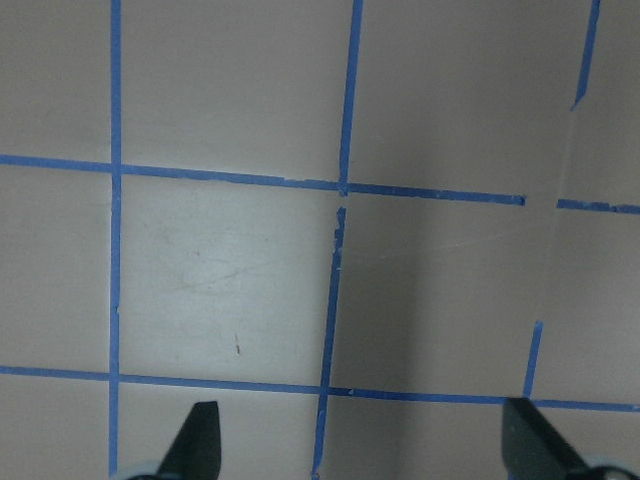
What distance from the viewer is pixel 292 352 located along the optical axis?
52.9 cm

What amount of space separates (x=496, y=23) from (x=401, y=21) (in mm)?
97

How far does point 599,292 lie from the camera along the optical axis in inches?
20.70

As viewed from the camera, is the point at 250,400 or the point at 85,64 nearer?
the point at 85,64

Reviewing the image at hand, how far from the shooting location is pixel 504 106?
1.593ft

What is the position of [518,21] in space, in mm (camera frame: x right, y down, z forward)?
(201, -222, 471)

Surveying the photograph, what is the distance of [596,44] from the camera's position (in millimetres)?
477

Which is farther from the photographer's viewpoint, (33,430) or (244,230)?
(33,430)

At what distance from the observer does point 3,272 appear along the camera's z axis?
1.649 feet

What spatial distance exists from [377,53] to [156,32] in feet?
0.726

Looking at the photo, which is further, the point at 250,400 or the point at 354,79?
the point at 250,400

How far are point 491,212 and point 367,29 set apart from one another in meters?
0.232

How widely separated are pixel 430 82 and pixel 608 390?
0.418 metres

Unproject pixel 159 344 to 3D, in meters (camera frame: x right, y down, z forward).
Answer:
(-0.180, 0.117, 0.523)

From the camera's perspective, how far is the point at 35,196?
0.489 m

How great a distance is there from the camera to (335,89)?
478mm

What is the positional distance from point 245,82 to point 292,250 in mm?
180

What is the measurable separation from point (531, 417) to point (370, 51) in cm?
42.1

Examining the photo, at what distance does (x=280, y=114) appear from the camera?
18.95 inches

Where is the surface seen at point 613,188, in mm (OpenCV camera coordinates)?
(320, -56, 504)

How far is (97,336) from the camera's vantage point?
0.519m
